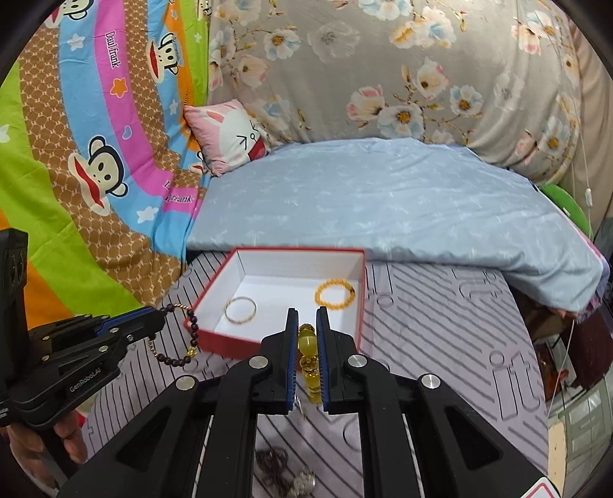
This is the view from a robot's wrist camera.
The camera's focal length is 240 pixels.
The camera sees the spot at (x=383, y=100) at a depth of 852 mm.
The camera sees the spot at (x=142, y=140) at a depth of 528 mm.
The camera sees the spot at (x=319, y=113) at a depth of 971 mm.
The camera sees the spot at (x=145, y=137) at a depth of 541 mm.
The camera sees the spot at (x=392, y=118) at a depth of 910 mm.
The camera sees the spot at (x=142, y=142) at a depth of 532 mm.
